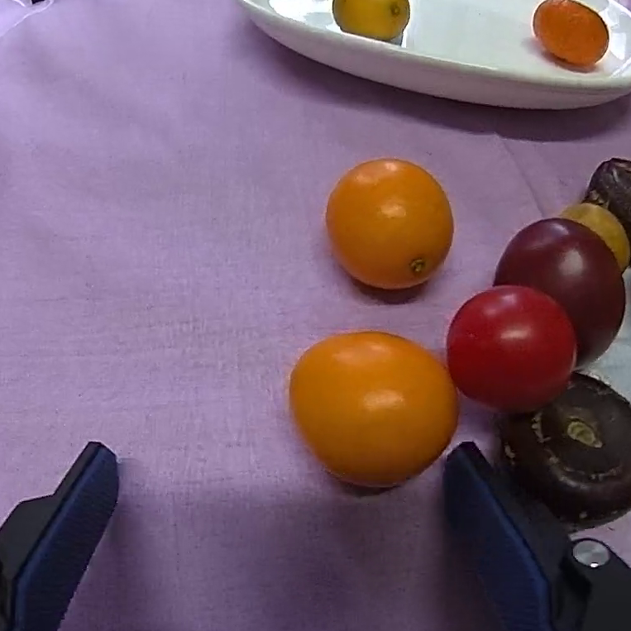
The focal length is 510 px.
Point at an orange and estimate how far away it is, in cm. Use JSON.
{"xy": [371, 396], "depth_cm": 10.1}
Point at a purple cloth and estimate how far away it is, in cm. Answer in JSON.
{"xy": [54, 236], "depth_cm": 16.8}
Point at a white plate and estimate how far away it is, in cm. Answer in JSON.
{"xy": [468, 45], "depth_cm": 23.3}
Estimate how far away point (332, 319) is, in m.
0.14
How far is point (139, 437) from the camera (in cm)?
12.7
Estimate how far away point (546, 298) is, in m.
0.10
